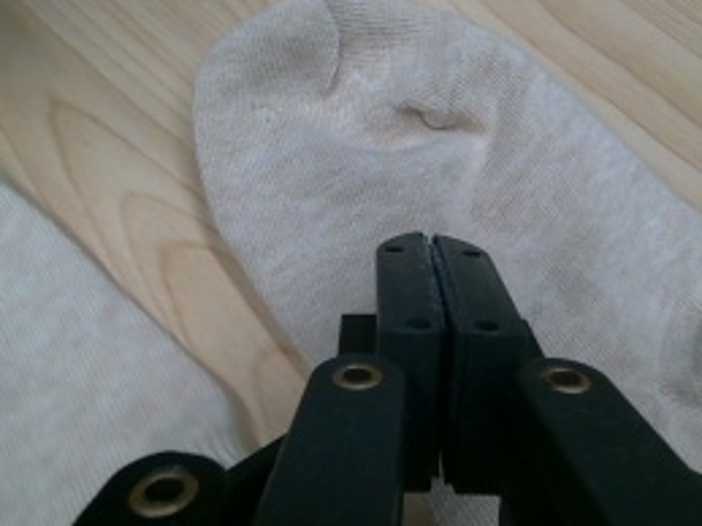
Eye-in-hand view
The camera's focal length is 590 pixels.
Compare point column 96, row 454 with point column 182, row 93: which one is closer to the camera? Answer: point column 96, row 454
Find how much deeper point column 28, row 4 is than point column 516, row 451 in this image. Answer in centimetres. Just the number. Answer: 7.3
Is the distance from the camera to point column 318, row 413 greater than the distance to point column 218, row 220? Reply YES or NO. Answer: NO
From this vantage point, how far off is point column 413, row 315? Answer in centimetres. Just the number. Answer: 7.8
So how far is point column 218, row 220 from point column 413, row 315? Answer in centimetres. Just the number. Answer: 5.7
